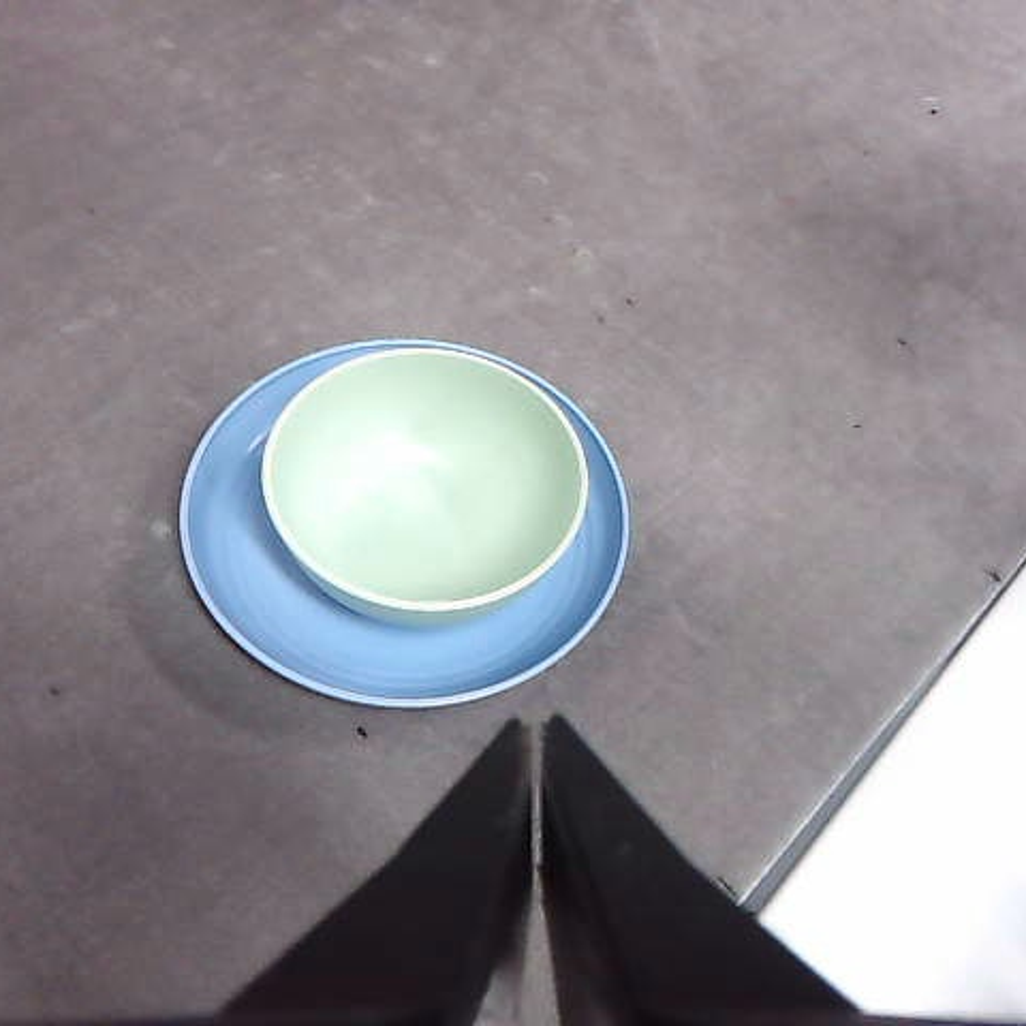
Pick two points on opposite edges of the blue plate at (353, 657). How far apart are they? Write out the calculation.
Physical size: about 20.2 cm
Opposite edges: (180, 523), (627, 523)
Apparent size = 627 - 180 = 447 px
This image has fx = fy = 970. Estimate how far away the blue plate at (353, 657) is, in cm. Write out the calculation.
Distance from the camera = focal length * physical size / apparent size = 970 * 20.2 / 447 = 43.8 cm
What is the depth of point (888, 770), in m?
0.420
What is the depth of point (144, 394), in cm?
48.6
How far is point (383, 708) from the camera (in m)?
0.409
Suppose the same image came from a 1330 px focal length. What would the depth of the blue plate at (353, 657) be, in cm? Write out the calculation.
Distance from the camera = focal length * physical size / apparent size = 1330 * 20.2 / 447 = 60.1 cm
